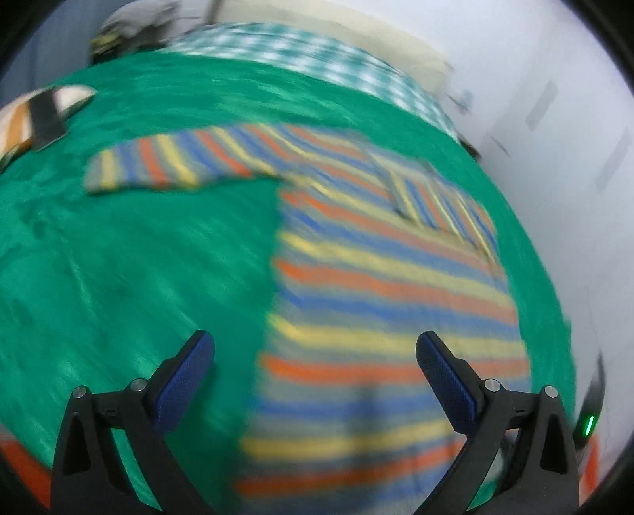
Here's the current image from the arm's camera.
Give me the range from the camera to point (111, 299). Give it in cm.
12.7
What depth does the camera see point (267, 175) at in cm?
25.7
i need the depth for point (230, 160)
Give it in cm.
24.2
